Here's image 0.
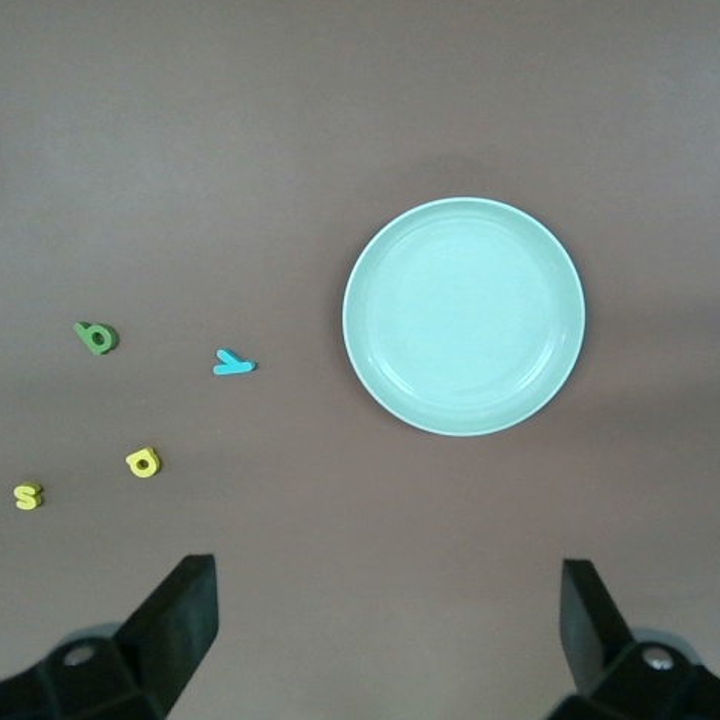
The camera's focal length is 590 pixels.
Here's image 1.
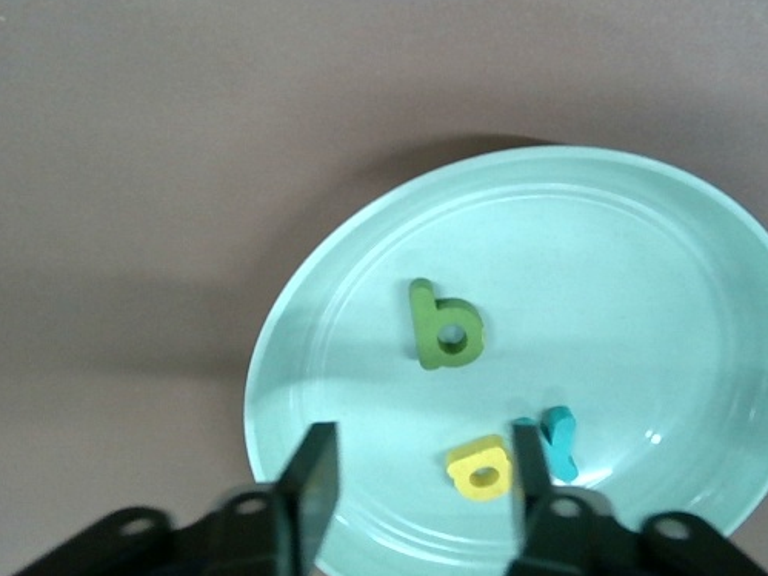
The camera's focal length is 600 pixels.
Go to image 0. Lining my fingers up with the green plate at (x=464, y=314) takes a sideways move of 4cm to the right.
